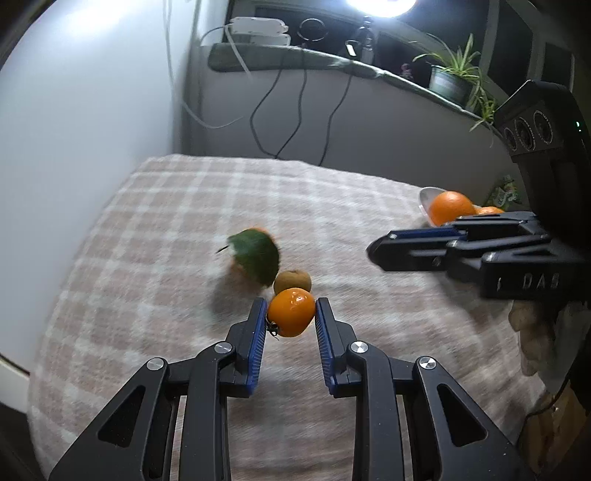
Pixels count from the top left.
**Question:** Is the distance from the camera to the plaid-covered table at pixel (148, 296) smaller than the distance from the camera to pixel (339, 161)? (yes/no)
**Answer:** Yes.

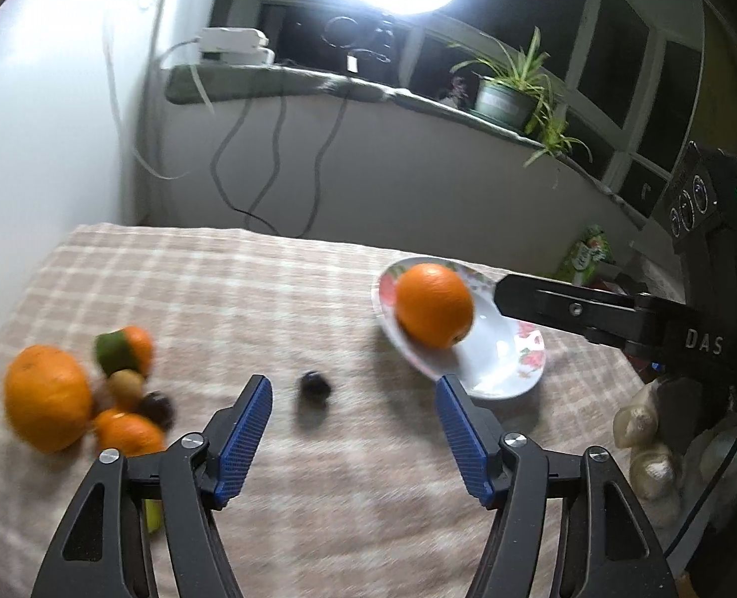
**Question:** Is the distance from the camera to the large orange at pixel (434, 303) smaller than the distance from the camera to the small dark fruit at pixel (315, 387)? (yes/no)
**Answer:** No.

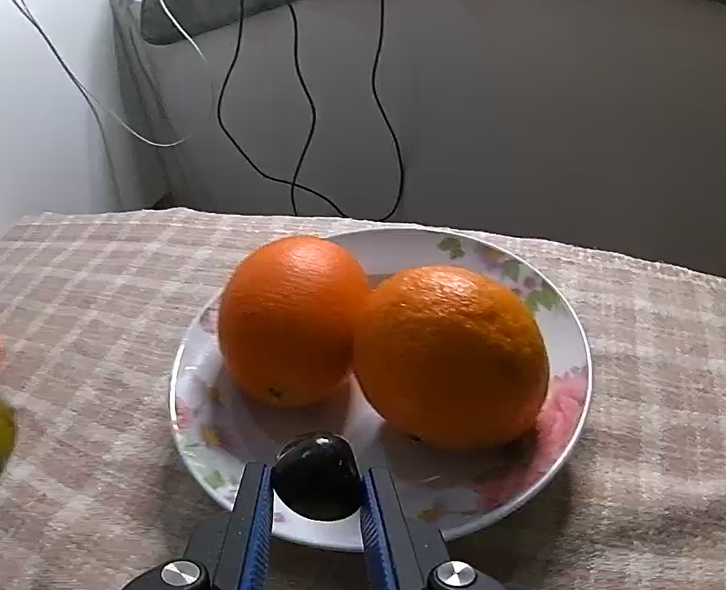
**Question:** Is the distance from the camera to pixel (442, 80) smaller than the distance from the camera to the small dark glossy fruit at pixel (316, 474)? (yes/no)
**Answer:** No.

